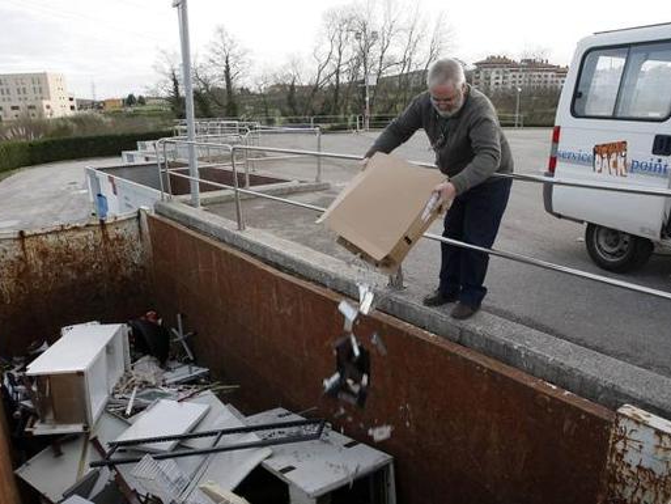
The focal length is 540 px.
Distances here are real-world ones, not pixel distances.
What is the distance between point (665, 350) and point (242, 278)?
3524mm

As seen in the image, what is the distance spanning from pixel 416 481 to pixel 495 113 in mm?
2423

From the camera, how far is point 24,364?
6.55 metres

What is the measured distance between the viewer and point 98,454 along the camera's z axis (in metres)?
4.91

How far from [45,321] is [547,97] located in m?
36.2

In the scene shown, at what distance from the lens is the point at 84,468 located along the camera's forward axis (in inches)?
189

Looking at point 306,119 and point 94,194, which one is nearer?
point 94,194

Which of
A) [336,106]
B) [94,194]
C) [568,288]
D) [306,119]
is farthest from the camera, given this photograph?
[336,106]

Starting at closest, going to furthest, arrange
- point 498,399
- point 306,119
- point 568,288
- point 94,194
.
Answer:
1. point 498,399
2. point 568,288
3. point 94,194
4. point 306,119

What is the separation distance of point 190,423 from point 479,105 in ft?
11.2

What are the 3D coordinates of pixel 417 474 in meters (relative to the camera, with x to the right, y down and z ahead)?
(0.55, 1.48, 3.63)

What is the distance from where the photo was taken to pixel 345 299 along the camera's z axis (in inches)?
156

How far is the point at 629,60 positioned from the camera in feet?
15.8

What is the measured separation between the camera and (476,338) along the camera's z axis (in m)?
3.12

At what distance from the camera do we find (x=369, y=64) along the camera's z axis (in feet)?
167

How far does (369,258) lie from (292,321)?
1805mm

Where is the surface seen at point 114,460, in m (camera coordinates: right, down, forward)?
(-1.78, 1.67, 4.38)

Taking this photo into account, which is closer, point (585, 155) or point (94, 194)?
point (585, 155)

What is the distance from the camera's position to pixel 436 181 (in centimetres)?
289

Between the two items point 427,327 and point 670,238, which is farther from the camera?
point 670,238

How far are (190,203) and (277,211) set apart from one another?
1188 mm

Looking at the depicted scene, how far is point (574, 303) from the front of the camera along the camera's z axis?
4.14m

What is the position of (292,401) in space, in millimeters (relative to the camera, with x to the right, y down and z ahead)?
(-383, 1323, 4828)
